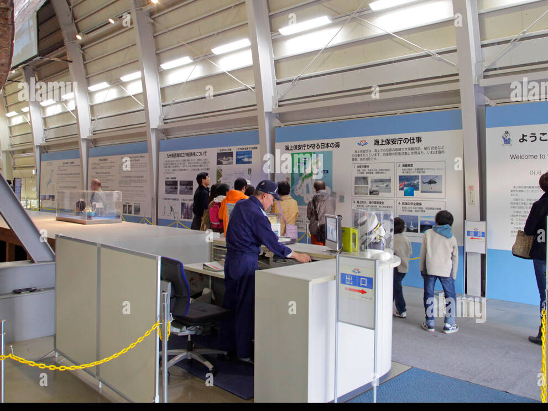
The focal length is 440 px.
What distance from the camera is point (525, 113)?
5.26m

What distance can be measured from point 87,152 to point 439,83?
11077 millimetres

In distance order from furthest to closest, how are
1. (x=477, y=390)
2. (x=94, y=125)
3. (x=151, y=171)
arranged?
(x=94, y=125)
(x=151, y=171)
(x=477, y=390)

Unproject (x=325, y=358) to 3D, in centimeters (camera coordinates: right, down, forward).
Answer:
(33, 95, 275)

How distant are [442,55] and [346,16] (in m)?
1.80

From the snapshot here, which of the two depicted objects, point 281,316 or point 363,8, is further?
point 363,8

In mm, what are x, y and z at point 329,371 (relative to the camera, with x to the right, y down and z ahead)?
(353, 1048, 2781)

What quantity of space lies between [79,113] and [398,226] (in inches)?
451

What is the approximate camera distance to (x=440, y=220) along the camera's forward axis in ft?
14.4

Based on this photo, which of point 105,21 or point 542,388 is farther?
point 105,21

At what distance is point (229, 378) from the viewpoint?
3416 millimetres

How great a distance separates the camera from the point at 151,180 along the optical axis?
36.2ft

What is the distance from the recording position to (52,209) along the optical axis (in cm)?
1516

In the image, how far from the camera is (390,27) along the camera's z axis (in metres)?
6.65

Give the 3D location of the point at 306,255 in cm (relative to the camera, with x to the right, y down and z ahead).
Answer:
(25, 39, 341)

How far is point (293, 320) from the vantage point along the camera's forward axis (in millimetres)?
2717

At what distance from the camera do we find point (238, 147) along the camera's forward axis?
904cm

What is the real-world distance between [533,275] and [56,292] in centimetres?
525

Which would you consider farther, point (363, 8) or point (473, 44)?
point (363, 8)

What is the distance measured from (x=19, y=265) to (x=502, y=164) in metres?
5.61

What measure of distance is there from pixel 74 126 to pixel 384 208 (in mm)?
11735

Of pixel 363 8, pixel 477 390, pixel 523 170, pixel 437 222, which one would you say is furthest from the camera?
pixel 363 8

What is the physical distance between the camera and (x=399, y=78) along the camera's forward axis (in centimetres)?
664
